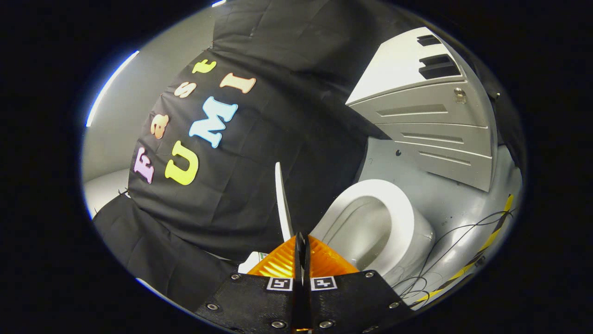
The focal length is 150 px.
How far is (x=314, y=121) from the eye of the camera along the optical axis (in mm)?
1089

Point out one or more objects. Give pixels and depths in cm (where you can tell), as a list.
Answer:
- toilet seat (403, 218)
- white cabinet (430, 125)
- grey floor (463, 203)
- yellow-black tape strip (488, 244)
- black cloth wall (260, 153): 100.4 cm
- open bowl (366, 233)

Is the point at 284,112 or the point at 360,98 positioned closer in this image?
the point at 360,98

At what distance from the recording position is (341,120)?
1.141 meters

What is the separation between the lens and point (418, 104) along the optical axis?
0.204 m

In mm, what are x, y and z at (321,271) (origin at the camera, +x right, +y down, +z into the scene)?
(13, 78, 84)

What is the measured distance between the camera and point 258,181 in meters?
1.014

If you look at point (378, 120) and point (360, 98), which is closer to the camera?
point (360, 98)

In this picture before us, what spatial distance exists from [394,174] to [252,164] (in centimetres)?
97.5

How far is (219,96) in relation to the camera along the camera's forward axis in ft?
2.886

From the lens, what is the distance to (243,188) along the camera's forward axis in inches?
39.02

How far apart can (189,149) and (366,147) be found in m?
1.428

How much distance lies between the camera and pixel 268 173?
1.029m

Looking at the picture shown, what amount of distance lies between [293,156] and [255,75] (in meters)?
0.827

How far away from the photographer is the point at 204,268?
0.734m

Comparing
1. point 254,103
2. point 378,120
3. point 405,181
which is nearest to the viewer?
point 378,120

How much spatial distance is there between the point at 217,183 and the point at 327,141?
0.889 m

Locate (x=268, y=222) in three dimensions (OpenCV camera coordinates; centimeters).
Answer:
(-25.5, 42.3, 105.0)
